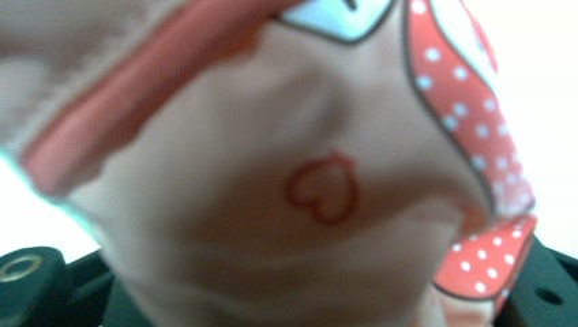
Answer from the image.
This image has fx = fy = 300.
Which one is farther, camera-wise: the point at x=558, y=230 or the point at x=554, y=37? the point at x=554, y=37
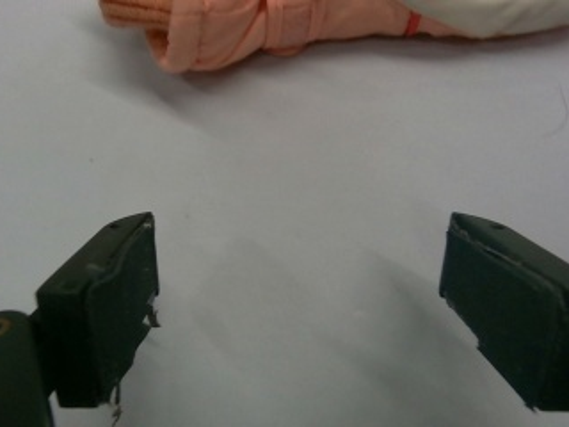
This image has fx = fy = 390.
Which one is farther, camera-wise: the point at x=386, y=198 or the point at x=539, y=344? the point at x=386, y=198
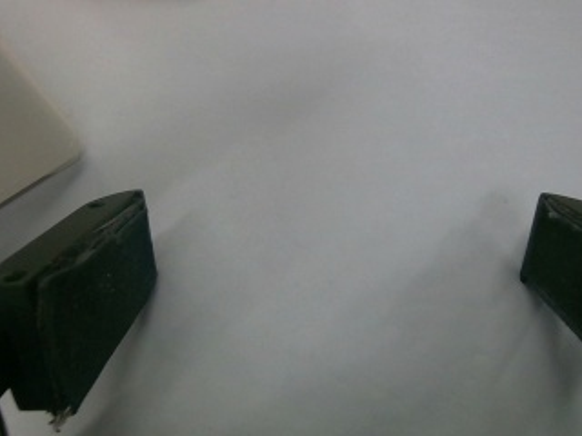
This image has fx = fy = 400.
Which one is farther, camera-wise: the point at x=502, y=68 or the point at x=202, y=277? the point at x=502, y=68
